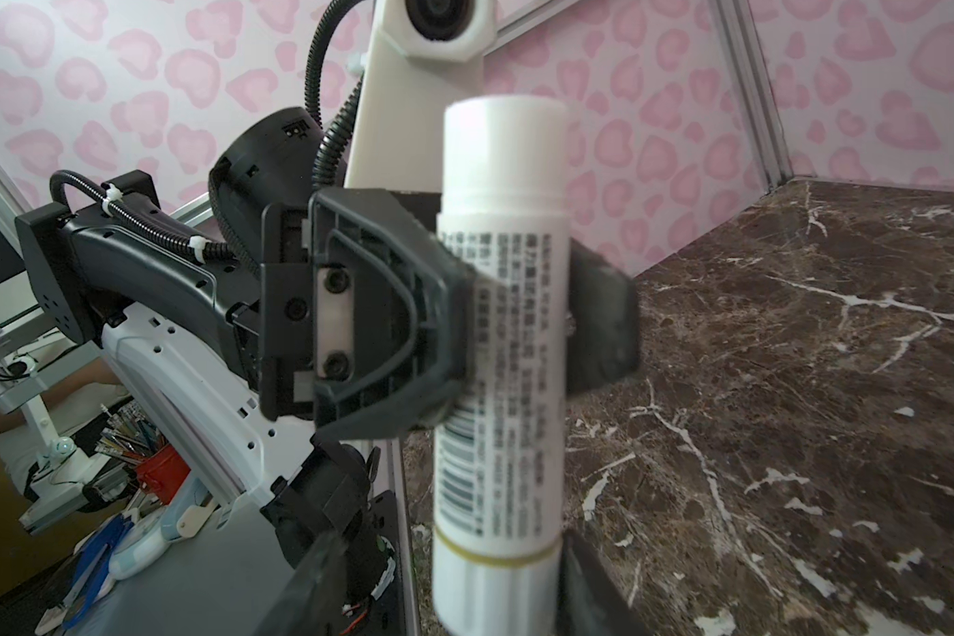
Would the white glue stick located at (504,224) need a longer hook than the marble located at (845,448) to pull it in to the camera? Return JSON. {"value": "no"}
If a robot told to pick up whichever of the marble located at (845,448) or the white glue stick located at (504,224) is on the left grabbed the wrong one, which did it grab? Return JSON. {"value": "the marble"}
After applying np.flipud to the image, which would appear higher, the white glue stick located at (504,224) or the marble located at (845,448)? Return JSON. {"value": "the marble"}
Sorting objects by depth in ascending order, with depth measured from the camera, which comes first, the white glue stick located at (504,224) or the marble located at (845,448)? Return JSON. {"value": "the white glue stick"}
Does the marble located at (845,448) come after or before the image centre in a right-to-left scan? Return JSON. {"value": "before"}
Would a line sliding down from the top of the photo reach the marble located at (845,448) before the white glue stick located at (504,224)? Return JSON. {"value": "no"}
